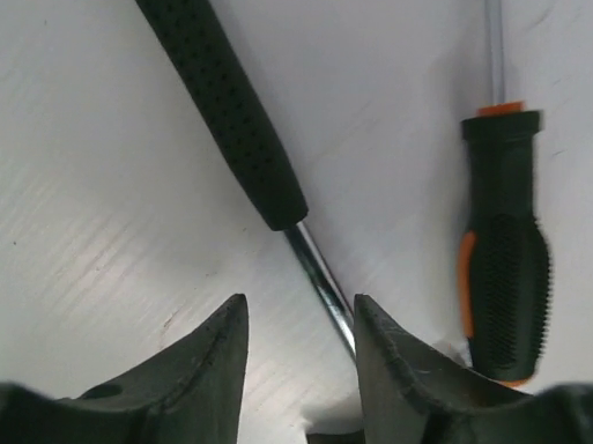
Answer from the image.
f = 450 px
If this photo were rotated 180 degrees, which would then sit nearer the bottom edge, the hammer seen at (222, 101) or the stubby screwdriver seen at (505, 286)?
the hammer
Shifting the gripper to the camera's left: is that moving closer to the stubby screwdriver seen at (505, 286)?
no
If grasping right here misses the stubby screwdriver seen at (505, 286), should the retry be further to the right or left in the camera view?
right
